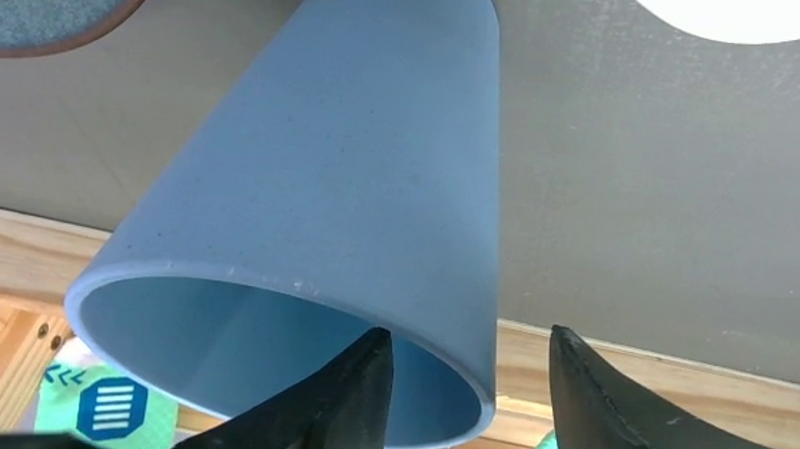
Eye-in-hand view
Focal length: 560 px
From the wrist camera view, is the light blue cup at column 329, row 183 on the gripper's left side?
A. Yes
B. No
A
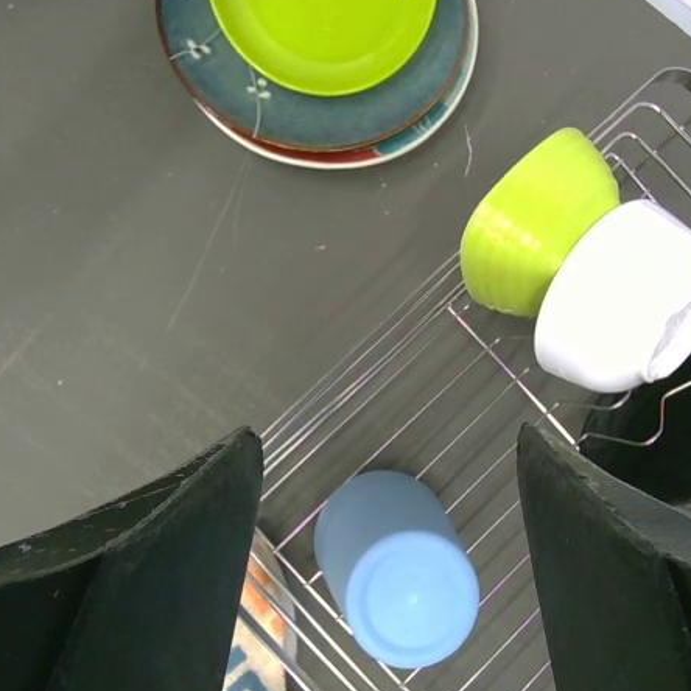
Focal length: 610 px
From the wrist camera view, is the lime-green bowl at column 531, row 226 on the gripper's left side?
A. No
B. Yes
A
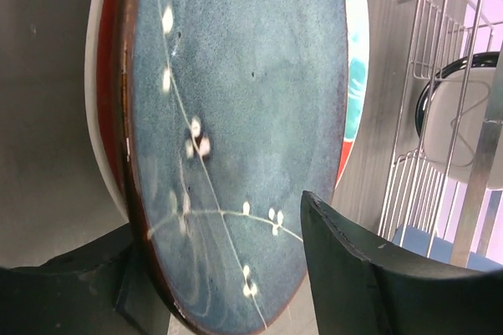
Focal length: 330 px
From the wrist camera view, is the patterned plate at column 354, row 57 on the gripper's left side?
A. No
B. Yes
A
